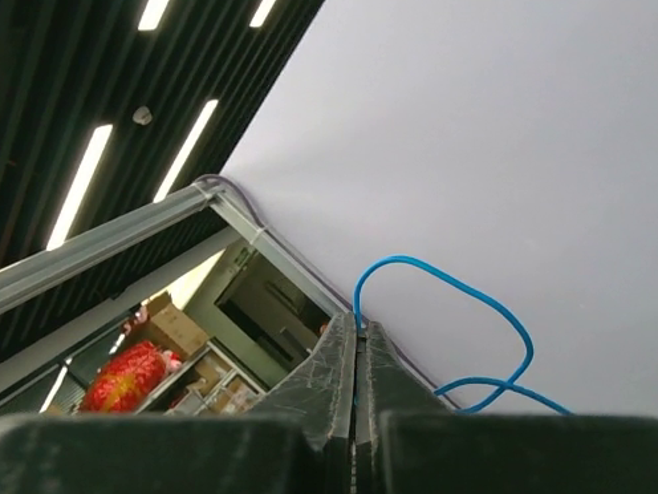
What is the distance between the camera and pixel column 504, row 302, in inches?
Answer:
About 28.6 in.
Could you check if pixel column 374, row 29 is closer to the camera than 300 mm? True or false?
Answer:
False.
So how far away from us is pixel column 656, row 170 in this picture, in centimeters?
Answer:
About 57.7 cm.
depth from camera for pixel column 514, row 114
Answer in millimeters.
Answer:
About 624 mm.
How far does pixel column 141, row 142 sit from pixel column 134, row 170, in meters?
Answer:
About 0.241 m.
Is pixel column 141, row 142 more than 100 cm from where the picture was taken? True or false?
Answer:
True.
